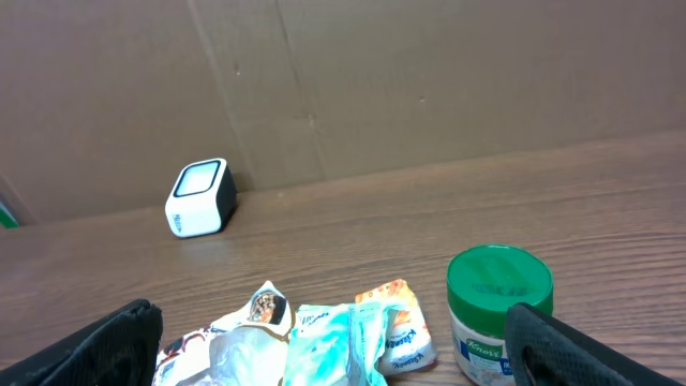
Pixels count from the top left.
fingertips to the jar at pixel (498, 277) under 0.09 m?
nope
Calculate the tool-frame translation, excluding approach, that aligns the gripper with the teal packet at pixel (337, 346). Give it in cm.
left by 0.2 cm and down by 11.3 cm
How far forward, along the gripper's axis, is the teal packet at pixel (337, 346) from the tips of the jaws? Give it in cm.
9.0 cm
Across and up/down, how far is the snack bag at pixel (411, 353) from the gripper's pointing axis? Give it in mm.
right by 53 mm and down by 151 mm
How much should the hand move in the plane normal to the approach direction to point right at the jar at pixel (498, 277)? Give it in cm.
right by 10.4 cm and down by 7.5 cm
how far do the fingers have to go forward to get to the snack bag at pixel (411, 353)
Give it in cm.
11.8 cm
